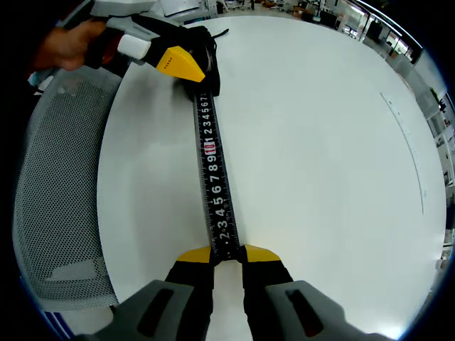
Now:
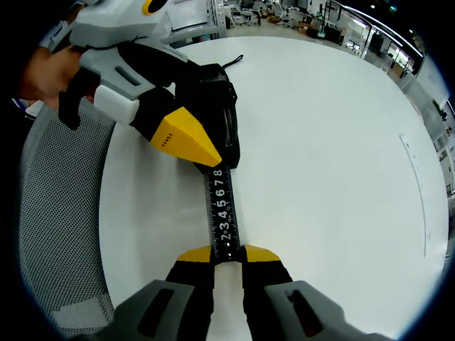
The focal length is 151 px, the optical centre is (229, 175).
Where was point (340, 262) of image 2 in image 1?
[325, 175]
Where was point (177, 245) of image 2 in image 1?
[167, 156]
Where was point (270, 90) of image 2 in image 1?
[250, 50]
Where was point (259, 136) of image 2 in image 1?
[238, 76]
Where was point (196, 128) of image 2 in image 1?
[187, 55]
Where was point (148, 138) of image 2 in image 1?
[154, 65]
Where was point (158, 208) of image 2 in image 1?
[154, 131]
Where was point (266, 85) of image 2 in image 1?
[246, 47]
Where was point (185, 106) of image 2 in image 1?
[180, 46]
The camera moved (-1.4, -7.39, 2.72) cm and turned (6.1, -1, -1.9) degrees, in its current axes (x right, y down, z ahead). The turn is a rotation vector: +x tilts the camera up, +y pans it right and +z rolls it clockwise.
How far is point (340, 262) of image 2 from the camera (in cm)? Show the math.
In image 1: (325, 175)
Lens distortion: too large to triangulate
Depth: about 10.6 cm
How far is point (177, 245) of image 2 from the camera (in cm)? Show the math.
In image 1: (167, 156)
Lens distortion: too large to triangulate
Depth: about 12.8 cm
